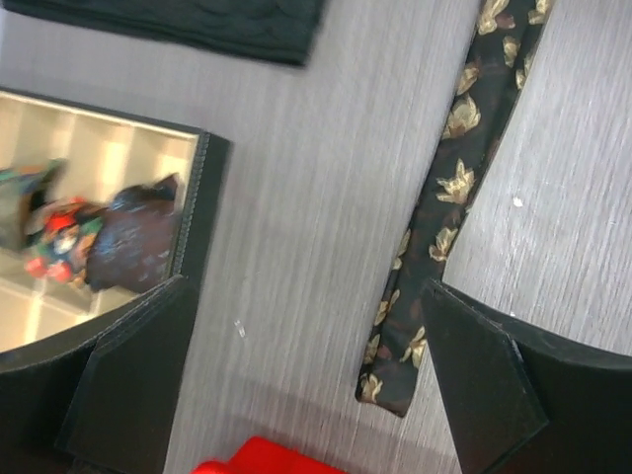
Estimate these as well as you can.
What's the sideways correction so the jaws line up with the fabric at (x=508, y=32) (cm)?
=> 13.4 cm to the right
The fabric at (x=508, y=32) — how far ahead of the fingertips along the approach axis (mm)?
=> 190 mm
